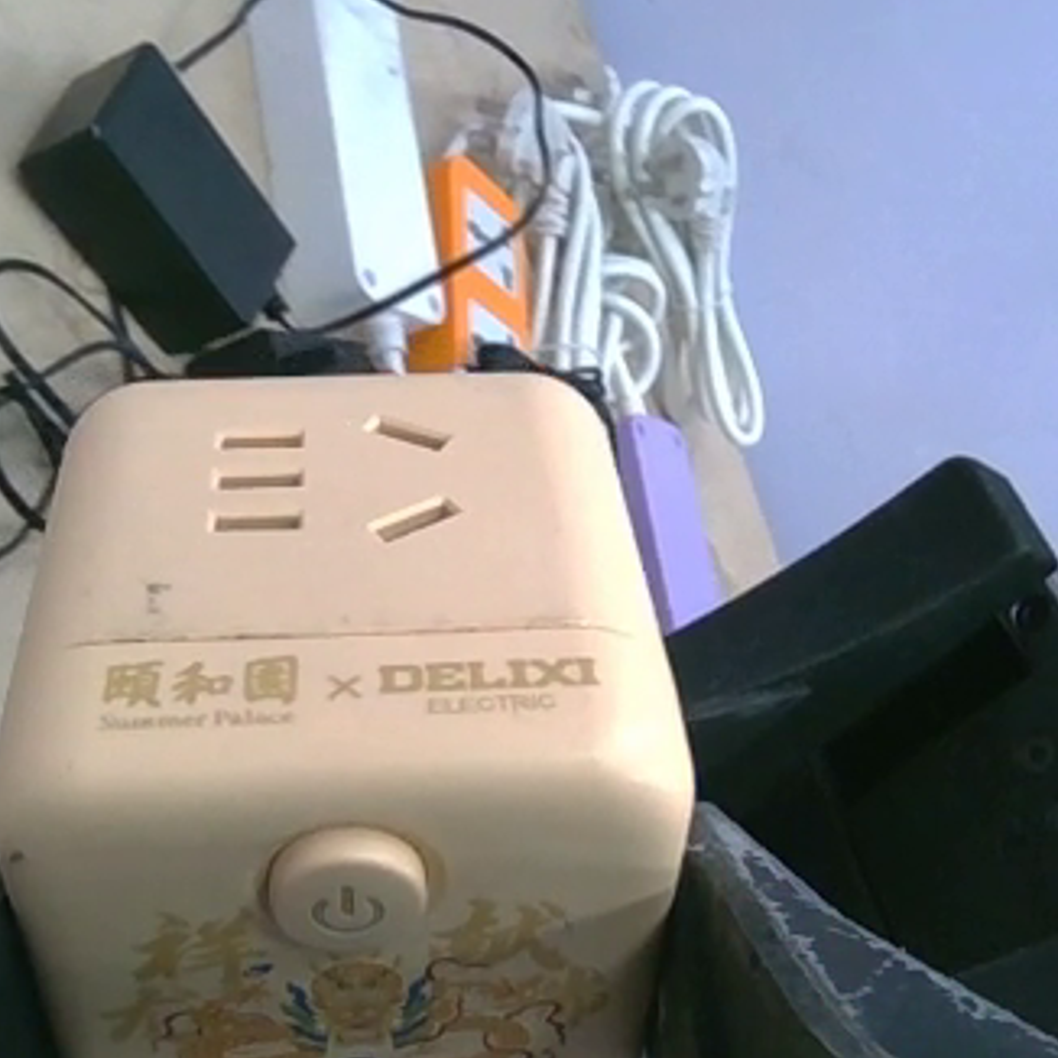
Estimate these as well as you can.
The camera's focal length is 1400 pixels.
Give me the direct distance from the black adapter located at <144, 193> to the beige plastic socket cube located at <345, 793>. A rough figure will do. Roughly 0.30 meters in a straight line.
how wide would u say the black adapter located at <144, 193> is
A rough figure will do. About 0.05 meters across.
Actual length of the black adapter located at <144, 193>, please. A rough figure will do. About 0.08 meters, I think.
